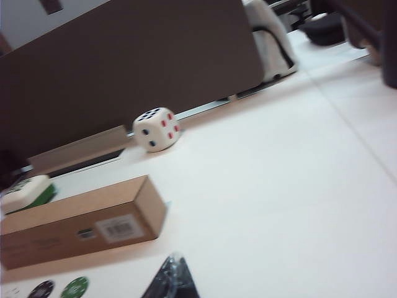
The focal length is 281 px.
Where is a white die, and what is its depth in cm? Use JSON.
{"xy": [156, 128], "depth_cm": 63.1}
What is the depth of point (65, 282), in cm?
38.2
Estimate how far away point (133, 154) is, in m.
0.714
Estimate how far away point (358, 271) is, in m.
0.242
